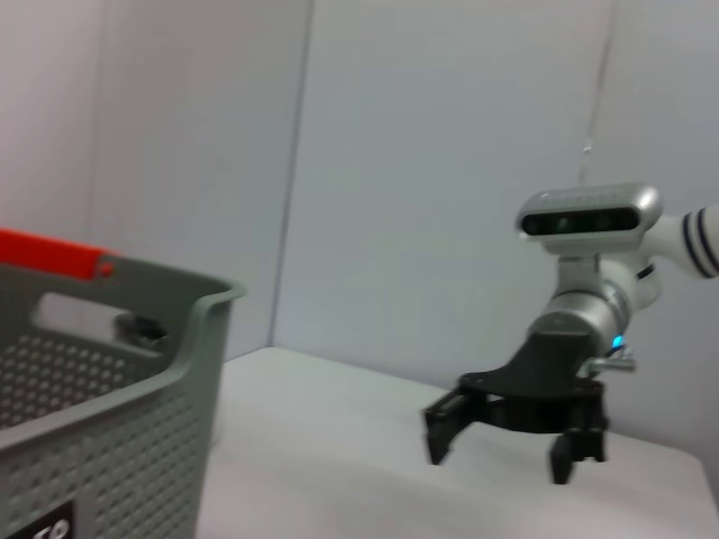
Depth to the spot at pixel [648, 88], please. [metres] The spot at pixel [648, 88] sits about 0.823 metres away.
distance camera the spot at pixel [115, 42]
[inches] 24.4 inches or so.
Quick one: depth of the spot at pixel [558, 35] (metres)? About 0.846 metres.
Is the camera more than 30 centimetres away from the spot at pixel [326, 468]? yes
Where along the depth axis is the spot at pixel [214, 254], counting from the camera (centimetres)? 83.1 centimetres from the camera.
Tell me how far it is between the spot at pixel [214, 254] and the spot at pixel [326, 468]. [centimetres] I'd say 31.8 centimetres.
